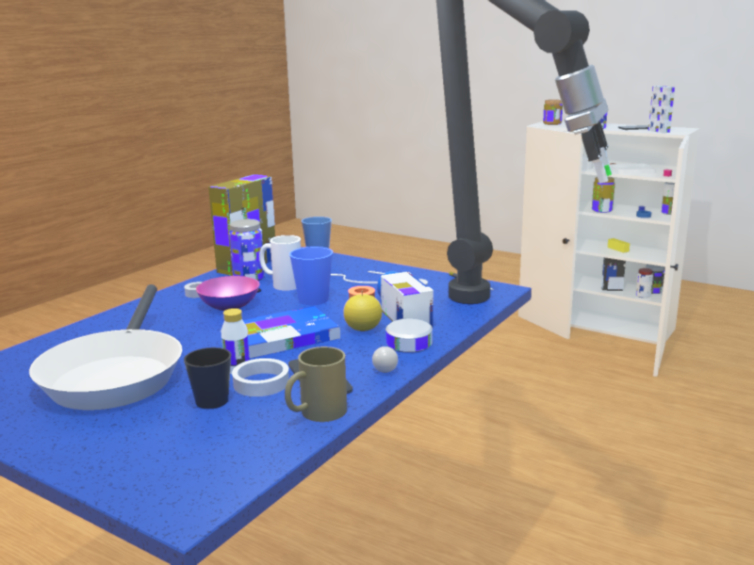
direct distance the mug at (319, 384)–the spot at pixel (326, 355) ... 7 centimetres.
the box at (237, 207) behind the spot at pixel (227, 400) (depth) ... 56 centimetres.
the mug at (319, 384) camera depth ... 109 centimetres.
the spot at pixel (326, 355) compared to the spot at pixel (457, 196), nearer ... The spot at pixel (326, 355).
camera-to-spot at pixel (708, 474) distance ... 229 centimetres.
